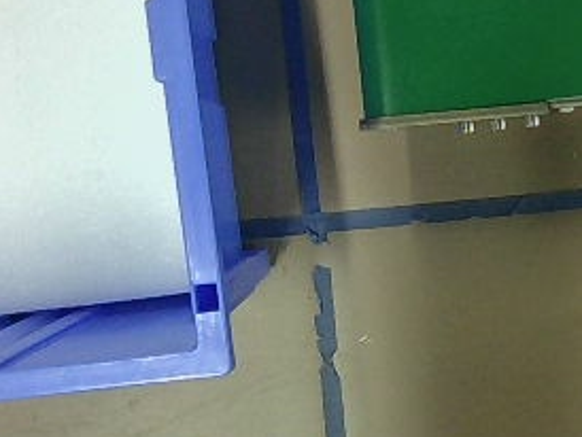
What's the depth of point (466, 100) in this frame? Reply in plain English. Point (466, 100) has a depth from the camera of 0.427 metres.
Depth estimate for point (451, 166), please. Reply in plain English. The camera depth at point (451, 166) is 0.497 metres.
Point (529, 49) vs point (559, 198), which is nearer the lens? Reply in plain English. The nearer to the camera, of point (529, 49) and point (559, 198), is point (529, 49).
Let me know the depth of point (510, 175). Reply in plain English. The depth of point (510, 175) is 0.494 metres.
I'd like to know the distance between point (510, 175) and point (381, 321). Reply in plain English. From point (510, 175) to point (381, 321) it is 0.101 metres.
